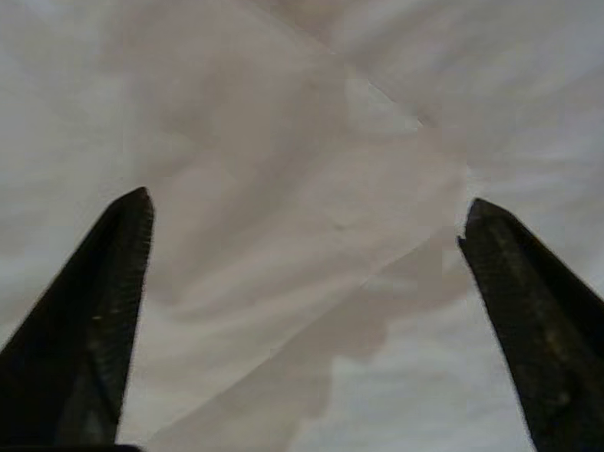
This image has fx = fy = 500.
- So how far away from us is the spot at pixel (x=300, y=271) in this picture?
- 0.192 m
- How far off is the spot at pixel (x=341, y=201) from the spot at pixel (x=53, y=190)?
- 0.111 m
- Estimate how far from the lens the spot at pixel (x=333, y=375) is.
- 0.201 m
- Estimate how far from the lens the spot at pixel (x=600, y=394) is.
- 0.075 m
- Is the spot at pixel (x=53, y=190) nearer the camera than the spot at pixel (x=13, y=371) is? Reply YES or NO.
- NO
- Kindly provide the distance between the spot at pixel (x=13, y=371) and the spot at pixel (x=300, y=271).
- 0.127 m
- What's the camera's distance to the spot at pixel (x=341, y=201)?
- 0.192 m
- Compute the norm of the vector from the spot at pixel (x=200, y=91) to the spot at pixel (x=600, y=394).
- 0.154 m
